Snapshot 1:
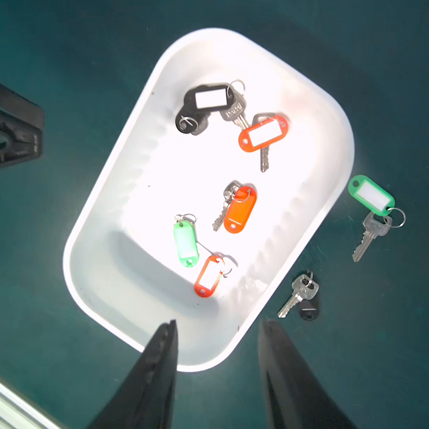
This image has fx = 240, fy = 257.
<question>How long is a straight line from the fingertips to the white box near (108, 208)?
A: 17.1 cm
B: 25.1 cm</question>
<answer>A</answer>
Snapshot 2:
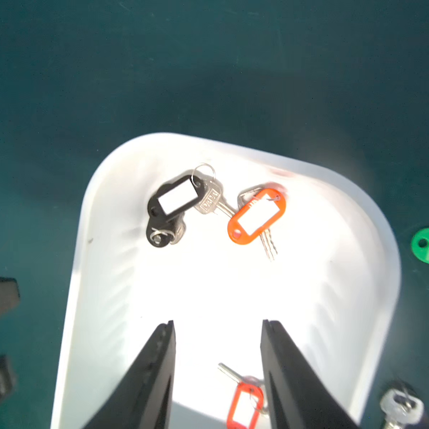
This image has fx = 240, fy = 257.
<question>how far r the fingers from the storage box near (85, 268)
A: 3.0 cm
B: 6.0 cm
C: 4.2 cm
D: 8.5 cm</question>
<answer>D</answer>
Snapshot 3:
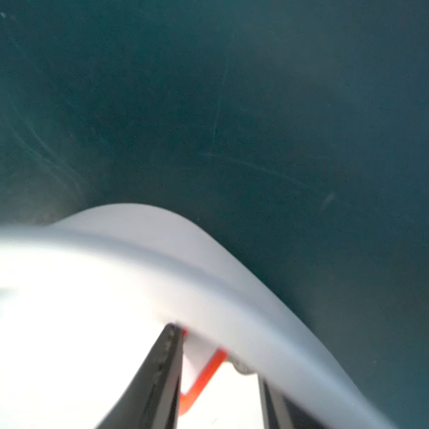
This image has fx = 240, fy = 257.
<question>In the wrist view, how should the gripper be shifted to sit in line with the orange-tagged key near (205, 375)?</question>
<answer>left 0.3 cm, then down 1.3 cm</answer>
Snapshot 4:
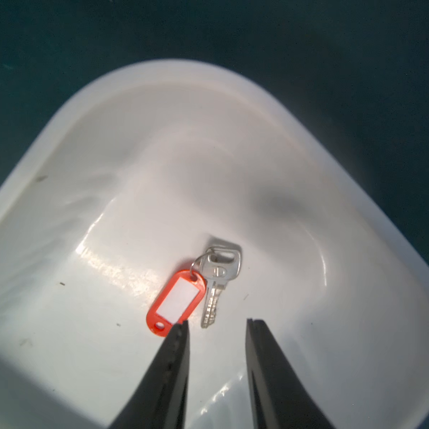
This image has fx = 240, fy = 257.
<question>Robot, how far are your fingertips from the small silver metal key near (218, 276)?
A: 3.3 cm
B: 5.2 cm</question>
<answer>B</answer>
